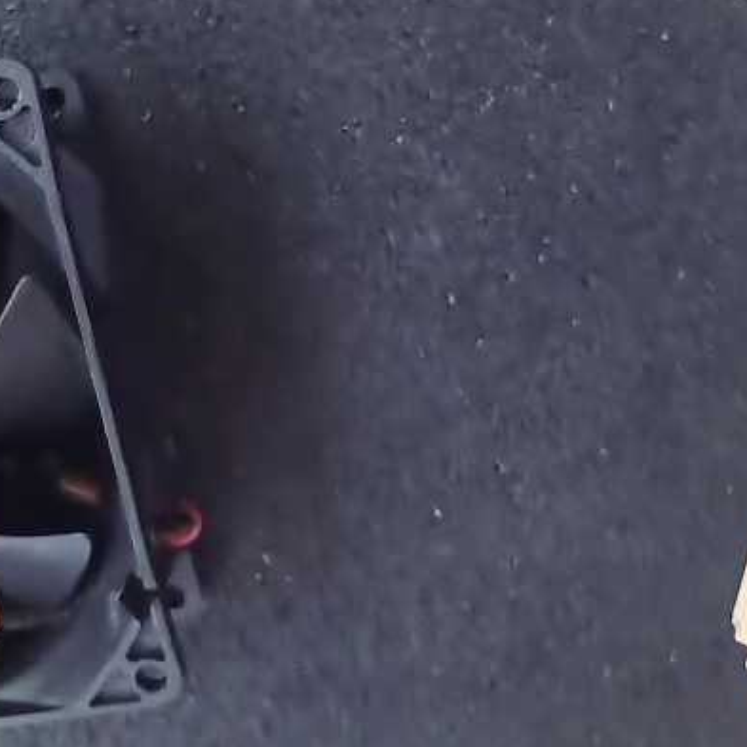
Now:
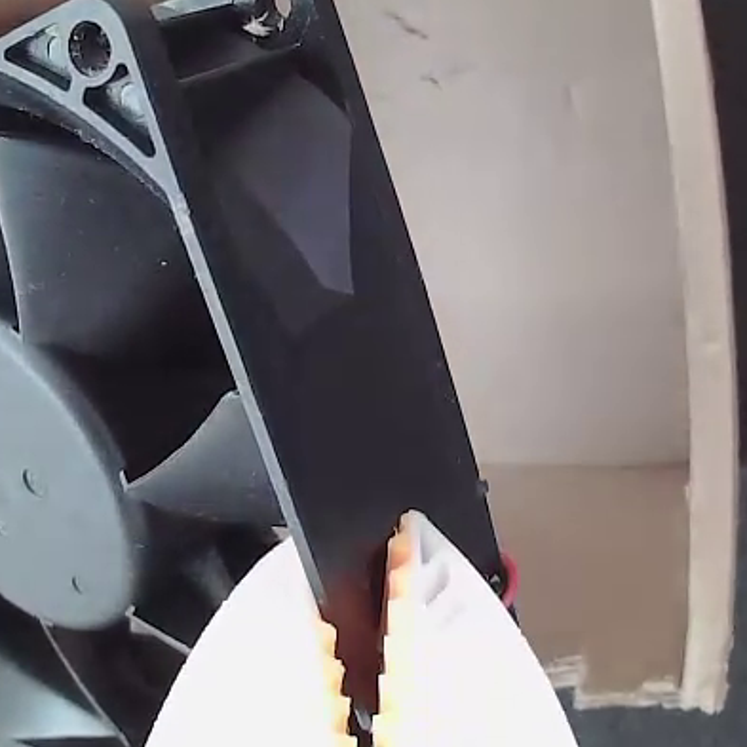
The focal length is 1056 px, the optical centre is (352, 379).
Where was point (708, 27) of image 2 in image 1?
out of view
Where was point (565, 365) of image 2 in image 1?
out of view
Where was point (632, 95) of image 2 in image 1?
out of view
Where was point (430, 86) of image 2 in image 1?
out of view
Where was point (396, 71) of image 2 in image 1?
out of view
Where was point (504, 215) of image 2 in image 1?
out of view
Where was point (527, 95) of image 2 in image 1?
out of view
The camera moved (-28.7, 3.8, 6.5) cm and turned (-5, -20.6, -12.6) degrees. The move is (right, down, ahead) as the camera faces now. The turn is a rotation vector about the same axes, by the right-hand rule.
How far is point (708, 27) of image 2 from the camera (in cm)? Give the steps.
Match in image 1: out of view, so can't triangulate
Depth by eye ≈ 19.4 cm
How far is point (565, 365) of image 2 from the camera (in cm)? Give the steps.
Match in image 1: out of view, so can't triangulate
Depth by eye ≈ 22.6 cm
